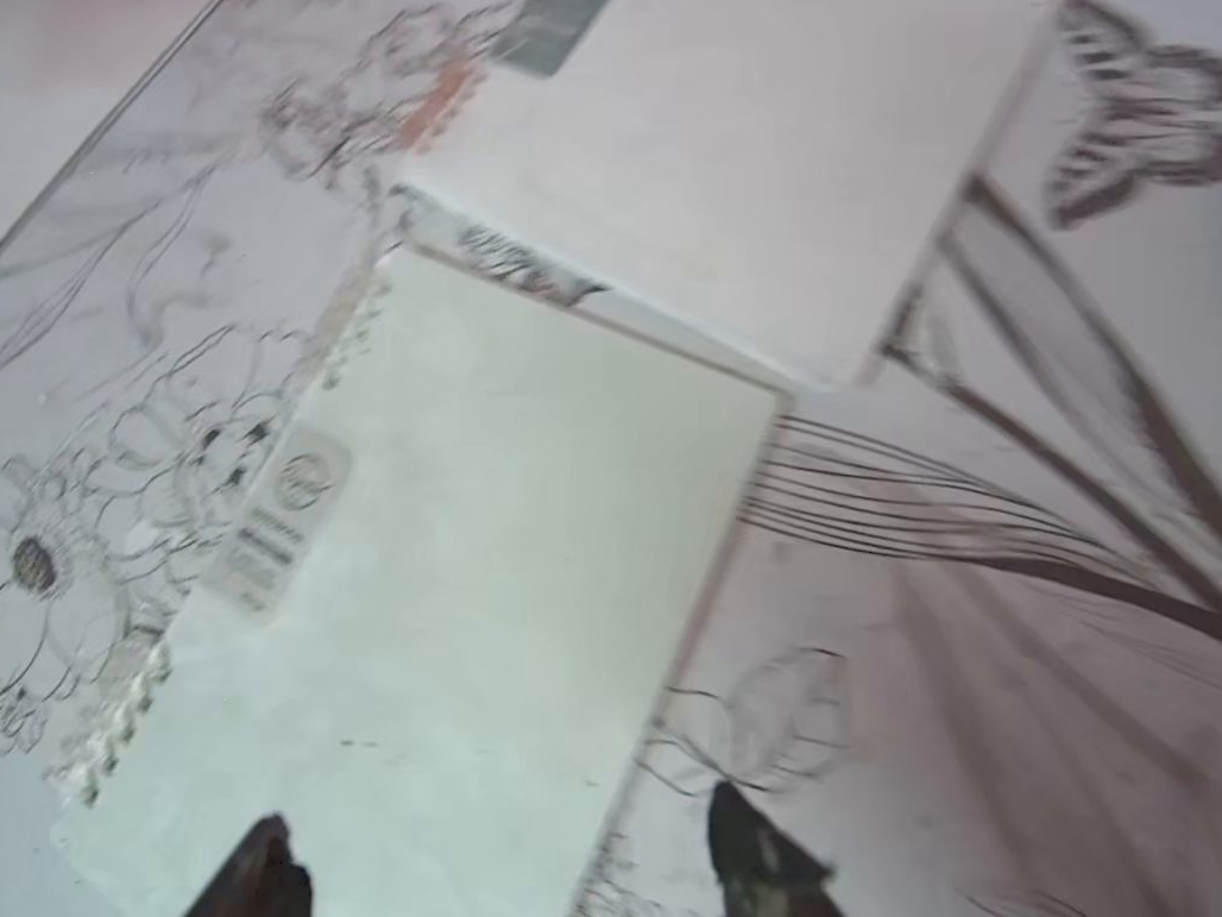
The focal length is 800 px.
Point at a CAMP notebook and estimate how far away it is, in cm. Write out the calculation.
Location: (427, 635)
Edge pixels: (182, 610), (616, 795)
Span in the image = √((616 − 182)² + (795 − 610)²) = 472 px
Physical span ≈ 15.1 cm
Distance = focal length × physical span / span in the image = 800 × 15.1 / 472 = 25.6 cm
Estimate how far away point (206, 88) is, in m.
0.369
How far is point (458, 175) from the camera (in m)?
0.318
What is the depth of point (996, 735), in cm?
20.7
